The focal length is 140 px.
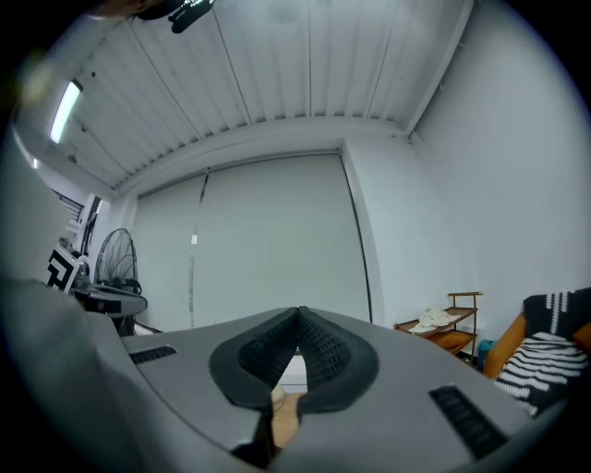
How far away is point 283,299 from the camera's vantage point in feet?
4.322

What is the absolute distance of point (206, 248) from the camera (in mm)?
1528

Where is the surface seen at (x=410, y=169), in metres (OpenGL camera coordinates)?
(1.463, 0.881, -1.410)

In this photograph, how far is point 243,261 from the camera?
4.751ft

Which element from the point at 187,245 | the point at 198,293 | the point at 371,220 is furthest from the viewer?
the point at 187,245

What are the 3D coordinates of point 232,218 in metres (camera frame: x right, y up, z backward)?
(-0.788, 0.236, -1.614)

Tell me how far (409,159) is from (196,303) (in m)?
3.293

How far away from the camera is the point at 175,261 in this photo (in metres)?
1.509

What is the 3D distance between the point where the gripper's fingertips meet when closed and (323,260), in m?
1.339

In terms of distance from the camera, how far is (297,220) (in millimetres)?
1548

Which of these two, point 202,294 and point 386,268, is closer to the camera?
point 386,268

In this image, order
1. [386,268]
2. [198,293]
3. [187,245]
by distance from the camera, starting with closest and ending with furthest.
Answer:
[386,268] → [198,293] → [187,245]

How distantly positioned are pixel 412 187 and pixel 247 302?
2.238m

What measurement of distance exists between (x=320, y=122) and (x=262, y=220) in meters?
1.552

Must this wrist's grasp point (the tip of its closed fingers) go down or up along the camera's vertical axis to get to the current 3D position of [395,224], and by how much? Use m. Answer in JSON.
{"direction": "up", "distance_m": 0.188}

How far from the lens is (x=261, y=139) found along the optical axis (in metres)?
1.654

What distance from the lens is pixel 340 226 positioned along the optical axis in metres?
1.497

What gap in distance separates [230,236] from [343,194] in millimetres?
1432

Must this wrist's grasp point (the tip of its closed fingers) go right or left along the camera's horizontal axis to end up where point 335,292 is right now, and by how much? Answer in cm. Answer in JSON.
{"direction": "right", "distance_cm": 39.1}

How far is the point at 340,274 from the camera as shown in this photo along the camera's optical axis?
135.5cm

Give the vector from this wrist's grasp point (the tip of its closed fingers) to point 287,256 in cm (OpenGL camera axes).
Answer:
(-8.8, -13.9, -133.0)

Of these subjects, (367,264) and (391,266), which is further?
(367,264)

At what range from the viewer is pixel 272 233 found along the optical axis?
4.989 ft

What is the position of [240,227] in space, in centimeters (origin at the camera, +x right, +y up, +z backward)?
(-65.6, 11.8, -156.9)

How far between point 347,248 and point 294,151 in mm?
1549

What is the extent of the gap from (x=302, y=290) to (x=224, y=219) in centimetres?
124.1

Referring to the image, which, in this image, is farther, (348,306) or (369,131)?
(369,131)
